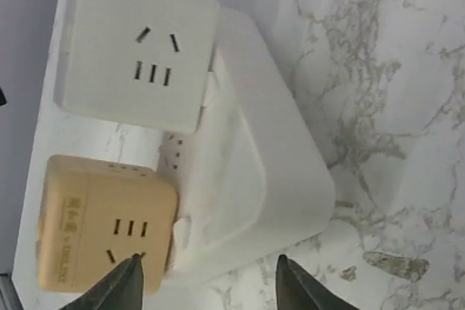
Prompt: If this photo were flipped top-to-bottom, which side of the white power strip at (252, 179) would the tan cube plug be on: left or right?
Response: left

Prompt: Which side of the gripper, from the camera's view, would an incorrect description put the tan cube plug on, left or right?
Response: right

